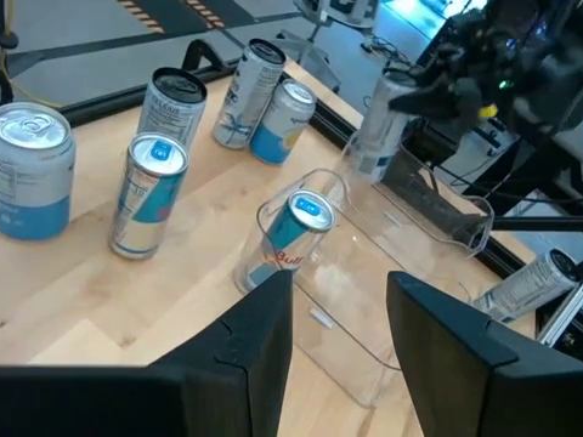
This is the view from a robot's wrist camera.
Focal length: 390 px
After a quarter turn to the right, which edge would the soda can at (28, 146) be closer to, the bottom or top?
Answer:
top
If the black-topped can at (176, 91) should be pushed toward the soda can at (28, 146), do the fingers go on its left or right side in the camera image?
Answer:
right
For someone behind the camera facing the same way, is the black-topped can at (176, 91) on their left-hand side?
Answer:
yes
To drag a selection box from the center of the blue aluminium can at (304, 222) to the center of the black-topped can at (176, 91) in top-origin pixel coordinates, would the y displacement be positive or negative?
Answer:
negative
